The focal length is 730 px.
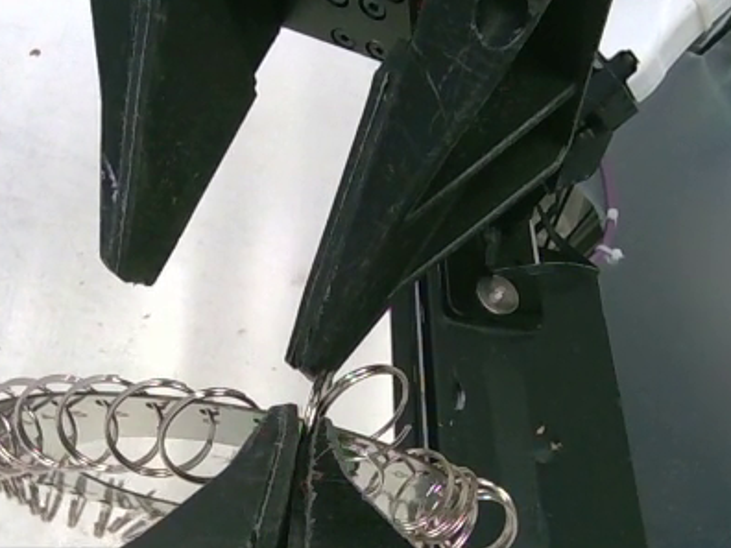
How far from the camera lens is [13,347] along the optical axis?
36.9 cm

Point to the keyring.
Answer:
(106,430)

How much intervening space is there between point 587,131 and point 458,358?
0.153 m

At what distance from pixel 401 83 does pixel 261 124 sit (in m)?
0.400

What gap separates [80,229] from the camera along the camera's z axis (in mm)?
419

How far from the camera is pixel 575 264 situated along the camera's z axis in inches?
20.85

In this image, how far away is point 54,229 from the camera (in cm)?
41.3

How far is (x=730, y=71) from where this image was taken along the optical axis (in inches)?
29.08

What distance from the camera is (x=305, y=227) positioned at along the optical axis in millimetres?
474

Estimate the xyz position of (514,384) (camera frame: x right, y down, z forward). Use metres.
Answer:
(0.094, 0.071, 0.463)

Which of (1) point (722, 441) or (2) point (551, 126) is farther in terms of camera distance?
(1) point (722, 441)

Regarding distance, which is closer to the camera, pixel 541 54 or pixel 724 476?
pixel 541 54

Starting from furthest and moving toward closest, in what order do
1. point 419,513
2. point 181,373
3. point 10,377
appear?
1. point 181,373
2. point 10,377
3. point 419,513

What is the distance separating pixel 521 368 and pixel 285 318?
0.157m

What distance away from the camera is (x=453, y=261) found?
0.491 meters

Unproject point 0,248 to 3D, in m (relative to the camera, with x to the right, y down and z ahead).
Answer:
(-0.204, -0.015, 0.396)

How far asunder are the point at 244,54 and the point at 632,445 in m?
0.395

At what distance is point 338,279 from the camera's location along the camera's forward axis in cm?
14.0
